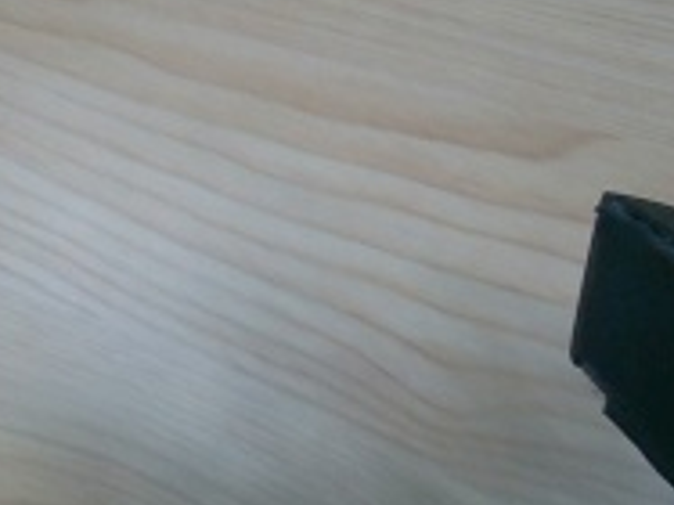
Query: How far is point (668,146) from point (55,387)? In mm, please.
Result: Roughly 135 mm in a straight line.
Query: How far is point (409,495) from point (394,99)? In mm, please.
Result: Roughly 92 mm in a straight line.
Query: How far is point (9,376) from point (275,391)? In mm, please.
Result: Roughly 49 mm in a straight line.
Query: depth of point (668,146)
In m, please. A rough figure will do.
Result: Approximately 0.18 m.
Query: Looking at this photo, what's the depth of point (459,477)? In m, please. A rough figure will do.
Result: Approximately 0.13 m.
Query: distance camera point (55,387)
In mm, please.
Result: 137 mm or so.
